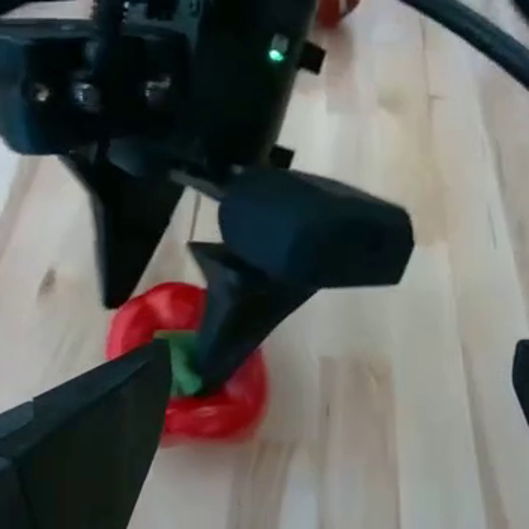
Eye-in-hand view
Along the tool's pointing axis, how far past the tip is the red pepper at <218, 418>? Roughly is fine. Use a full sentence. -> Along where the gripper points, the separation between its tips and the red pepper at <218, 418> is 8 cm.
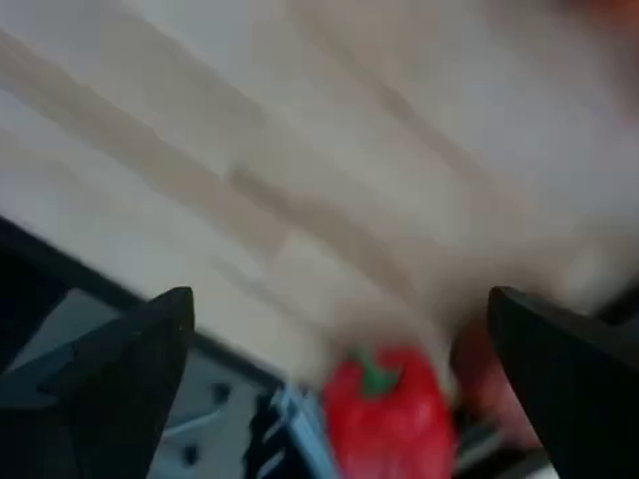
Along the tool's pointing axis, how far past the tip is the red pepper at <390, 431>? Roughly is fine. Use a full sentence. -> Along where the gripper points, the separation between its tips and the red pepper at <390, 431> is 8 cm.
